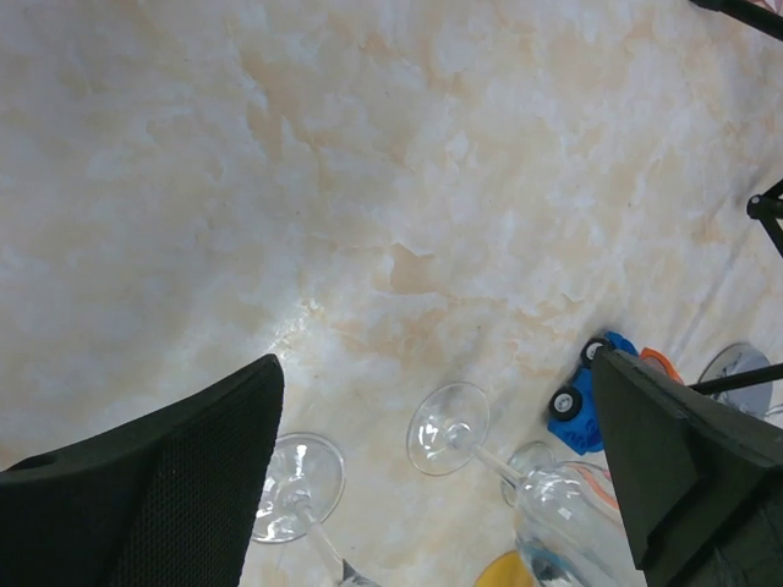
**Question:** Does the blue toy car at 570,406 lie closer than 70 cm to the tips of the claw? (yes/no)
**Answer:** Yes.

